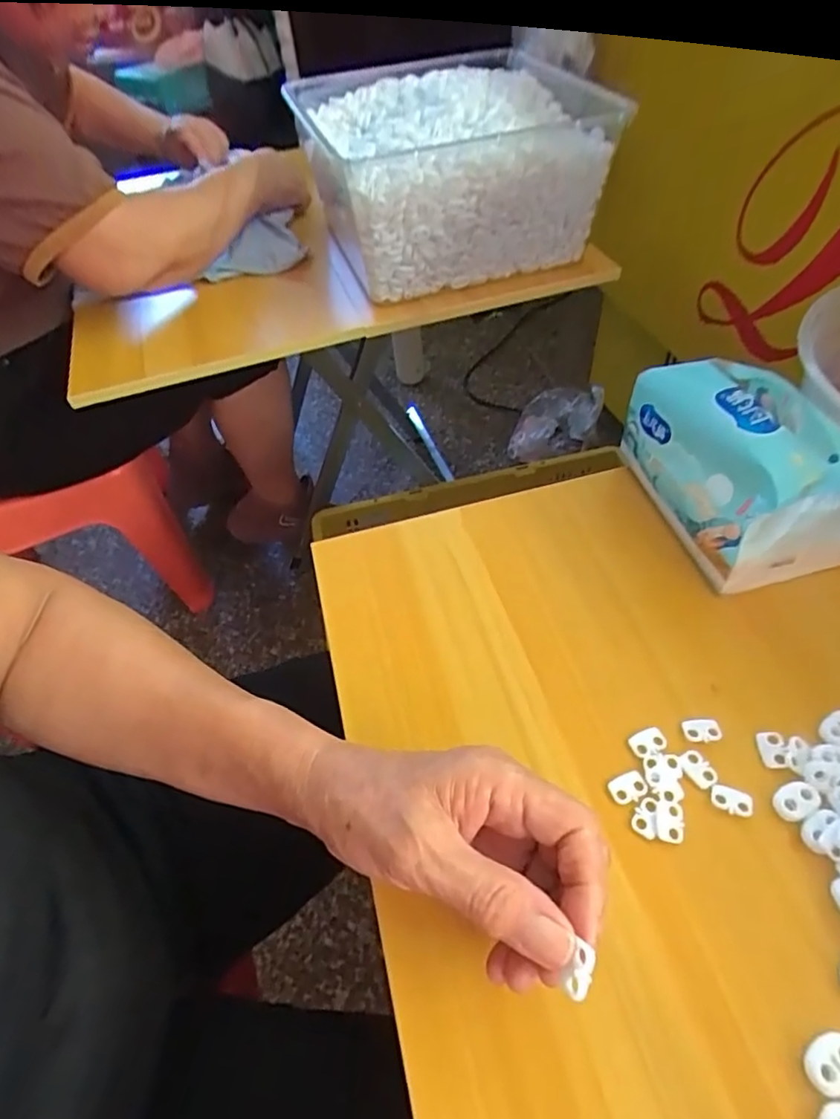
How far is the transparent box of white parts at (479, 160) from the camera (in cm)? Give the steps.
Edge pixels: (287, 103), (636, 103)
Actual size ≈ 41.3 cm
Apparent size = 636 - 287 = 349 px
Focal length ≈ 590 px
Distance = focal length × actual size / apparent size = 590 × 41.3 / 349 = 69.8 cm
